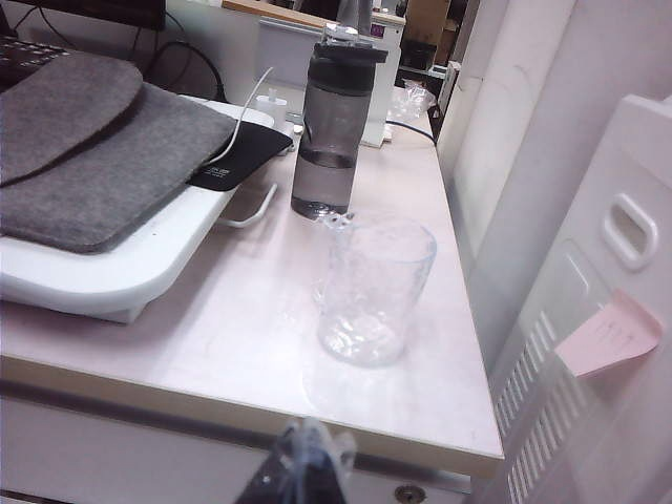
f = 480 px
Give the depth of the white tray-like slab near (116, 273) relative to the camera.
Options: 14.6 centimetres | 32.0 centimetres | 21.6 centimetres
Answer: 32.0 centimetres
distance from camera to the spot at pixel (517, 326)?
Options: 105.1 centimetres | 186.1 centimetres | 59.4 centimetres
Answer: 59.4 centimetres
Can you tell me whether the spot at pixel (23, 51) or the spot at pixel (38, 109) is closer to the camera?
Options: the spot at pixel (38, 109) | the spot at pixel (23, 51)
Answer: the spot at pixel (38, 109)
